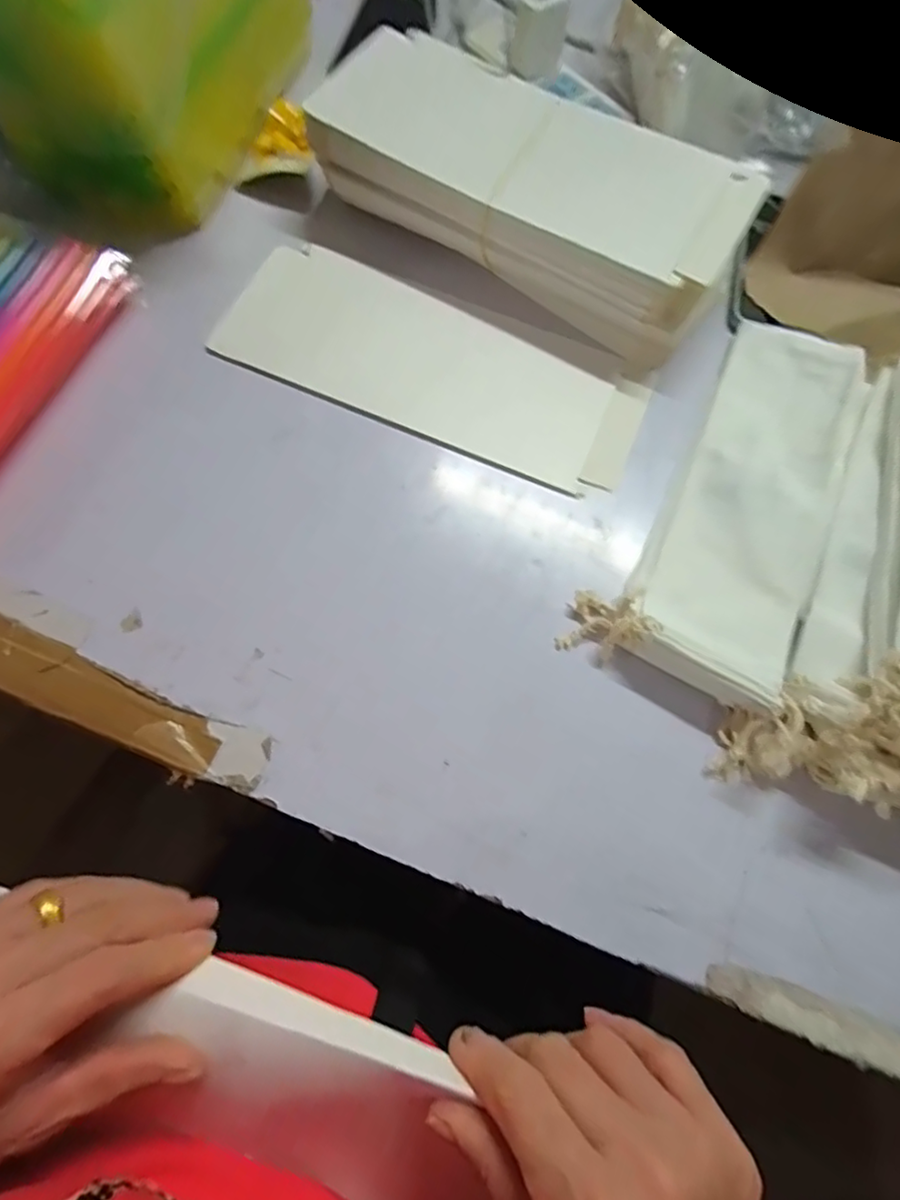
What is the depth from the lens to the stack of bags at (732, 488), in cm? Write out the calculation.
Edge pixels: (800, 335), (688, 685)
True span parallel to the image plane ≈ 26.1 cm
Span in the image = √((800 − 688)² + (685 − 335)²) = 367 px
Focal length ≈ 580 px
Distance from the camera = focal length × true span ÷ span in the image = 580 × 26.1 ÷ 367 = 41.2 cm
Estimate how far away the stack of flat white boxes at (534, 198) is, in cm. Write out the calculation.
Edge pixels: (338, 65), (718, 285)
True span parallel to the image plane ≈ 35.7 cm
Span in the image = √((718 − 338)² + (285 − 65)²) = 439 px
Distance from the camera = focal length × true span ÷ span in the image = 580 × 35.7 ÷ 439 = 47.2 cm
